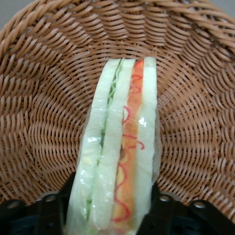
From where the picture was taken, the sandwich at pixel column 119, row 147 is about 12.3 cm away.
In camera coordinates, the surface at column 162, row 162 has a depth of 21.2 cm.
In terms of distance to the camera, between the surface at column 78, row 55 and the surface at column 135, row 79 the larger belongs to the surface at column 78, row 55.
Along the camera's viewing axis, the reddish-brown wicker basket at pixel column 215, row 122 is 19.3 cm out.
The camera is separated from the surface at column 234, row 79 by 15.5 cm.
distance from the reddish-brown wicker basket at pixel column 215, row 122 to the sandwich at pixel column 119, row 147 is roughly 12.3 cm
The surface at column 180, row 212 appears at a camera distance of 10.2 cm.
The distance between the lens and the surface at column 43, row 127 is 22.6 cm.
